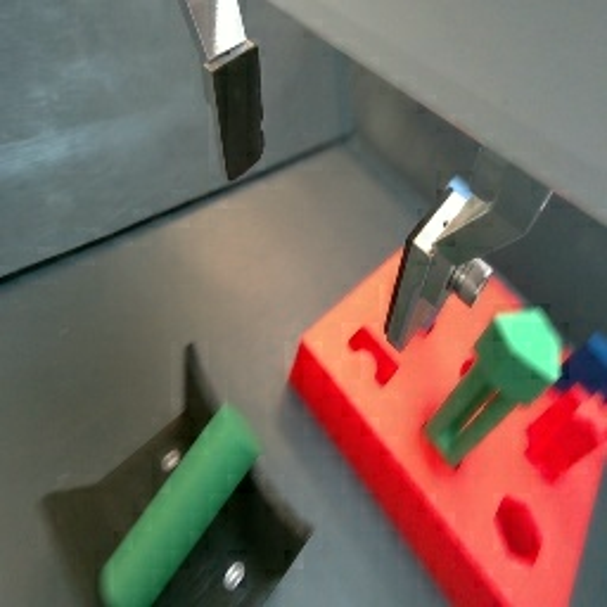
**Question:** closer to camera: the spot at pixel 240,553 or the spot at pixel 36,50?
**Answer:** the spot at pixel 240,553

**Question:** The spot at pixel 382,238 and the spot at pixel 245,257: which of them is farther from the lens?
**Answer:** the spot at pixel 382,238

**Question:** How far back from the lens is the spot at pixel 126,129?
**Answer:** around 37.8 cm

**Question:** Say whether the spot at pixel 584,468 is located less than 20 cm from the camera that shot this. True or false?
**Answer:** false

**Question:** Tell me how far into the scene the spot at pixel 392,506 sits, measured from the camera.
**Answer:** around 29.3 cm

